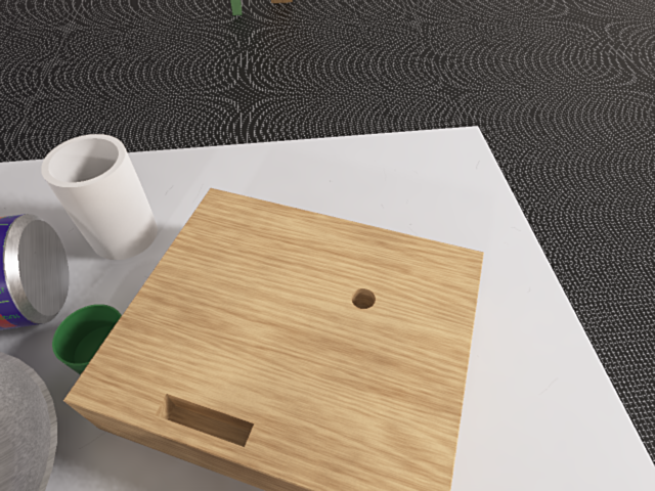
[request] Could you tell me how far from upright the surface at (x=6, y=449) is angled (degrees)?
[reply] 88 degrees
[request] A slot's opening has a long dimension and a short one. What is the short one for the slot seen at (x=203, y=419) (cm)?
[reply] 1 cm
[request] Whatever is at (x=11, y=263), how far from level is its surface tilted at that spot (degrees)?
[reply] 53 degrees
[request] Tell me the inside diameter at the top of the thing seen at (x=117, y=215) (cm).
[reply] 4 cm
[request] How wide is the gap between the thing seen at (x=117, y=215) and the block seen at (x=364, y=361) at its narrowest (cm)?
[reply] 4 cm
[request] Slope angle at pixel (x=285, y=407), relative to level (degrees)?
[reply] 0 degrees
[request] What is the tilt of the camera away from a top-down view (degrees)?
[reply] 39 degrees
